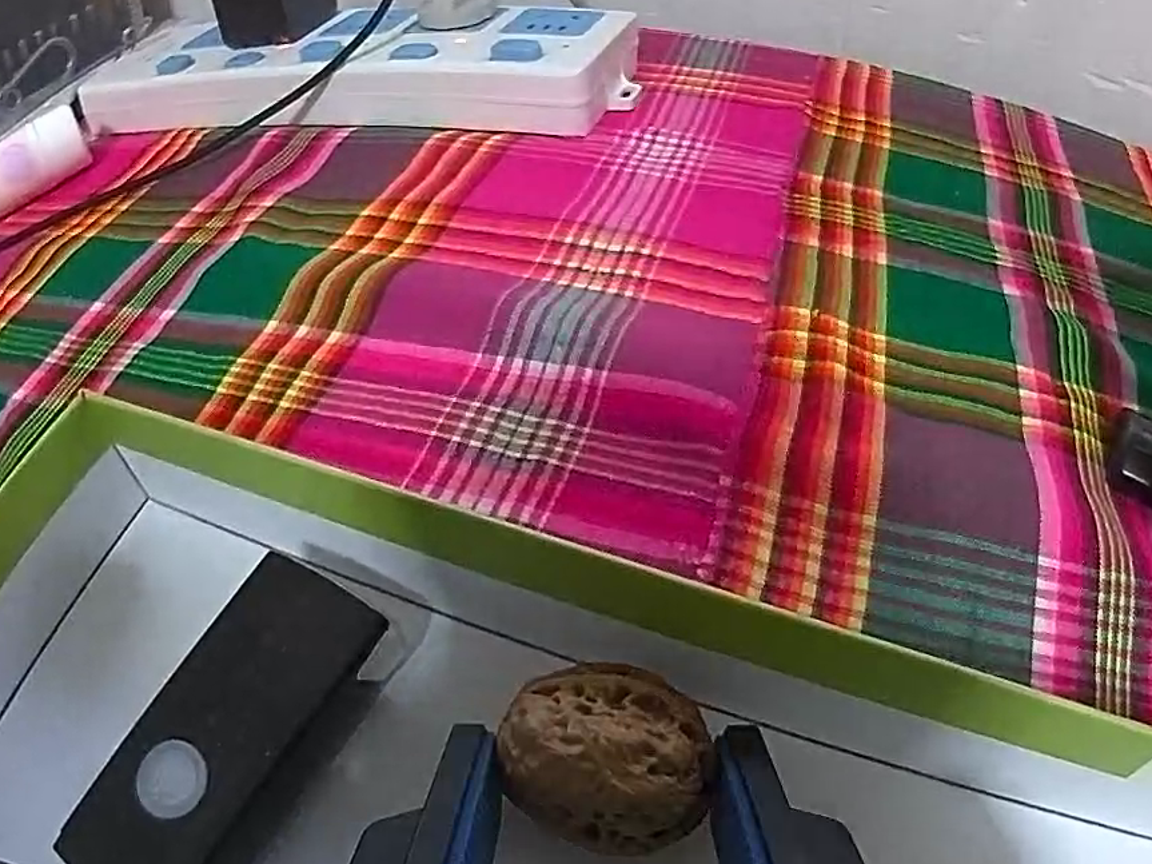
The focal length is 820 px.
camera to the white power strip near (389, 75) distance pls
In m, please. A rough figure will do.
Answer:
0.25 m
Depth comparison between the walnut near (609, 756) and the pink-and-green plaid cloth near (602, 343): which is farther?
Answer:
the pink-and-green plaid cloth
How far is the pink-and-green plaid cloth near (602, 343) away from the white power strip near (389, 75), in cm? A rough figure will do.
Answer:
15 cm
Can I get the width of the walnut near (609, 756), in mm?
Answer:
30 mm
